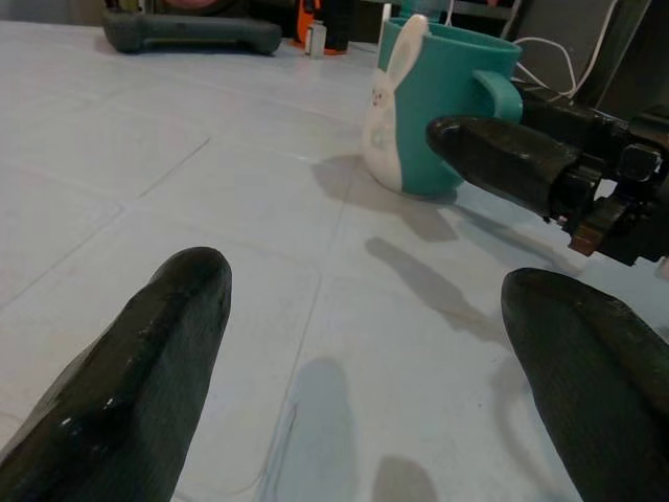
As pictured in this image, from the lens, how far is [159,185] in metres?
0.24

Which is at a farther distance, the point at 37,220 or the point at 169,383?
the point at 37,220

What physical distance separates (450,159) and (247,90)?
29.6 cm

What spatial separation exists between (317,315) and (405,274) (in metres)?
0.06

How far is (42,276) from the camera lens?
17.3 centimetres

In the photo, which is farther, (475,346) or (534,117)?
(534,117)

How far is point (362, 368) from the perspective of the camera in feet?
0.53

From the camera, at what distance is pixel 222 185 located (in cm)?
25.7

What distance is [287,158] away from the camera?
11.96 inches

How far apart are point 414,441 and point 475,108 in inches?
6.88

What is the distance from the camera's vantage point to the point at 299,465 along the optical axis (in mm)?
128

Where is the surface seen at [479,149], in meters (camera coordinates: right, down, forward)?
(0.058, -0.042, 0.174)

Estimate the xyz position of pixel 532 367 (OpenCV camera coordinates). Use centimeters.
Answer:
(4.0, 2.5, 8.7)

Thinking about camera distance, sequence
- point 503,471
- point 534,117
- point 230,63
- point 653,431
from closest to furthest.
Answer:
point 653,431, point 503,471, point 534,117, point 230,63

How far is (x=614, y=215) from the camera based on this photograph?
0.529ft

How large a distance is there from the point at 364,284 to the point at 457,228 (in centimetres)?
9.0

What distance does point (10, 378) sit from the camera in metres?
0.14

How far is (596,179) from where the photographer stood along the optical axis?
15.6cm

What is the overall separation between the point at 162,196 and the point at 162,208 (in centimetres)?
1.3

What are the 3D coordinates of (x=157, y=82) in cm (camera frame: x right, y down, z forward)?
(-17.5, -16.1, 39.8)

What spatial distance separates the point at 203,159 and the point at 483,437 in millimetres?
233

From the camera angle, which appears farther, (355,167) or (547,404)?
(355,167)

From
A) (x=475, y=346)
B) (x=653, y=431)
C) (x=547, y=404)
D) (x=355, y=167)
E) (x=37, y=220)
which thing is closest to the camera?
(x=653, y=431)
